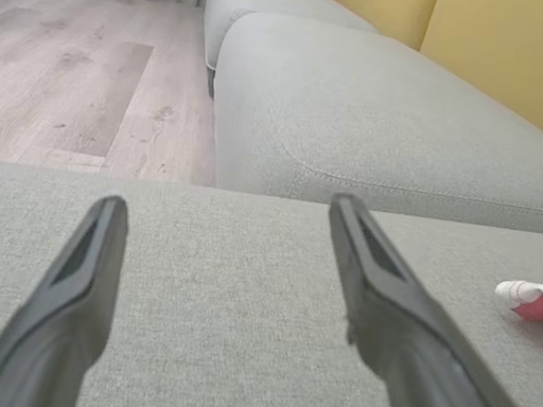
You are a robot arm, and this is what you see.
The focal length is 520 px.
Q1. Distance between pixel <257, 148> and pixel <374, 268> please
(1) 64.0 centimetres
(2) 41.6 centimetres
A1. (1)

Q2. What's the distance to pixel <209, 88> from the camera position?
(1) 184.5 centimetres
(2) 98.5 centimetres
(3) 52.6 centimetres
A2. (1)

Q3. Which is nearer to the camera, would you say: pixel <404, 353> or pixel <283, 391>?
(1) pixel <404, 353>
(2) pixel <283, 391>
A3. (1)

Q4. Give me the depth of pixel <257, 148>.
(1) 71.9 centimetres
(2) 101.2 centimetres
(3) 142.4 centimetres
(4) 200.3 centimetres
A4. (1)

Q5. Tell me how far into the scene pixel <374, 268> sits, measured from the camera.
(1) 15.5 centimetres
(2) 8.7 centimetres
A5. (2)

Q6. what depth is pixel <52, 285> at
(1) 13.0 centimetres
(2) 4.9 centimetres
(3) 3.0 centimetres
(4) 7.9 centimetres
A6. (4)

Q7. Less than 10 centimetres from the camera: is that where pixel <21, 395> is?
(1) Yes
(2) No
A7. (1)

